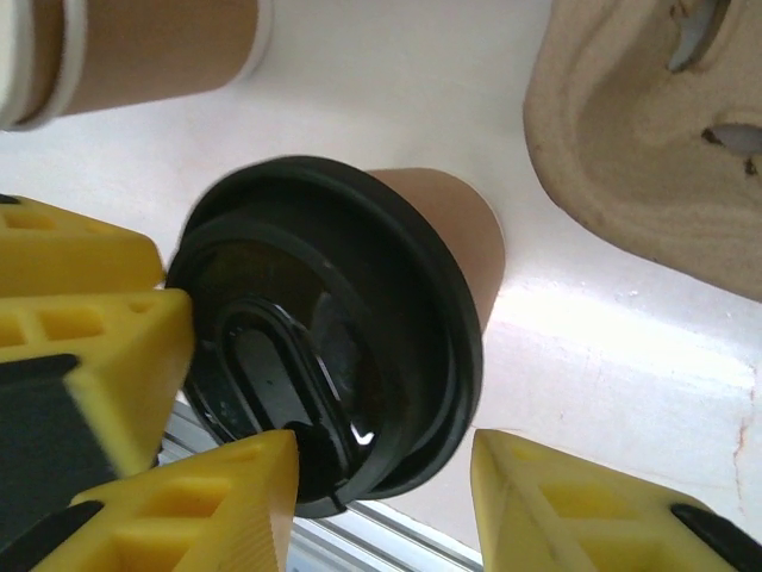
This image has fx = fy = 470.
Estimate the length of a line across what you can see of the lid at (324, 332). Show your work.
True size ≈ 8.4 cm
Opposite edges: (271, 161), (376, 497)
Apparent size = sqrt((376 - 271)^2 + (497 - 161)^2) = 352 px
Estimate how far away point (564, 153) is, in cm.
10.4
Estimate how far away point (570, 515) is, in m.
0.07
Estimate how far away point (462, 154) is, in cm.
17.4
